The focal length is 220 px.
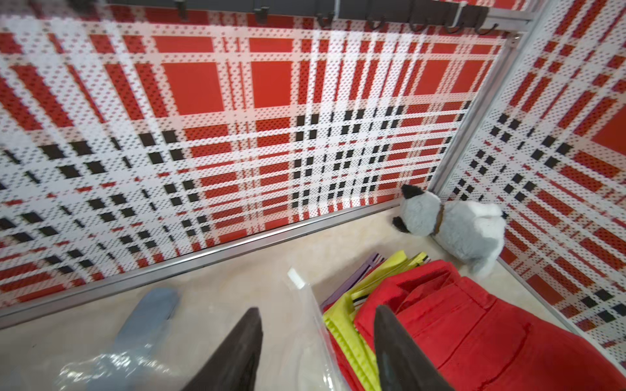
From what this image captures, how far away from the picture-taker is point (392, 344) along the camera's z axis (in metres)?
0.07

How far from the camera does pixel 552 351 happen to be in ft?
0.89

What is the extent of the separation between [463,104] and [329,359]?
0.65 metres

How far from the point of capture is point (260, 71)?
345 millimetres

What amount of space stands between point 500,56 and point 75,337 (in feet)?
3.38

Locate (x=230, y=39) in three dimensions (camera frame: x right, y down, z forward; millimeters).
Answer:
(-116, -198, 300)

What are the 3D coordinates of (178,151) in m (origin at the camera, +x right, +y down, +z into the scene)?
(-0.235, -0.068, 0.377)

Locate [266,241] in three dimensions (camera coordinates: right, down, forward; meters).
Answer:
(-0.123, 0.117, 0.563)

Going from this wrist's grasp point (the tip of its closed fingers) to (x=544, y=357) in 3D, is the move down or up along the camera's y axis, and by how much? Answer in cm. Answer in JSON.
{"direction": "down", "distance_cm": 14.0}

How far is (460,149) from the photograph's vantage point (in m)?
0.66

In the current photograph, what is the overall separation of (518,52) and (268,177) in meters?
0.63

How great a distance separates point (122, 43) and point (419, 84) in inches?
20.65

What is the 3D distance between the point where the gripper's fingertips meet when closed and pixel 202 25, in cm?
34.3

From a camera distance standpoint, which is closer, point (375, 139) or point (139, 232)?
point (139, 232)

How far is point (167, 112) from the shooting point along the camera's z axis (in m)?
0.33

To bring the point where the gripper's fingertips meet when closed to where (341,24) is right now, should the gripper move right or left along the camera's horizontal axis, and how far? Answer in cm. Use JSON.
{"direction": "right", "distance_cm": 4.1}

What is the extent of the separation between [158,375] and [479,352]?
0.48 meters

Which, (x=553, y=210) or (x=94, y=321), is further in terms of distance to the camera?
(x=553, y=210)

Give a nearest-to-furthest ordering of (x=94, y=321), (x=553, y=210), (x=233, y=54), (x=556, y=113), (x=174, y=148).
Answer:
(x=233, y=54) → (x=174, y=148) → (x=94, y=321) → (x=556, y=113) → (x=553, y=210)

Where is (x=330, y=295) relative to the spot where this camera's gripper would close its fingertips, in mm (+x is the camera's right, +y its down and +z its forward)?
(33, 155, 373)

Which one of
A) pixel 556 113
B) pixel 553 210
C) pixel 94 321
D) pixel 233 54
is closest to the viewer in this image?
pixel 233 54

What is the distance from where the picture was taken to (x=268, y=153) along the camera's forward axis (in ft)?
1.50

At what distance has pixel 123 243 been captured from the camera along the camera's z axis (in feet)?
1.49

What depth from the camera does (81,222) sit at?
1.267 feet

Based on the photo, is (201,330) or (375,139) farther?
(375,139)

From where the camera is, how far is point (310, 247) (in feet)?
1.80

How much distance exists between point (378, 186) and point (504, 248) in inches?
15.08
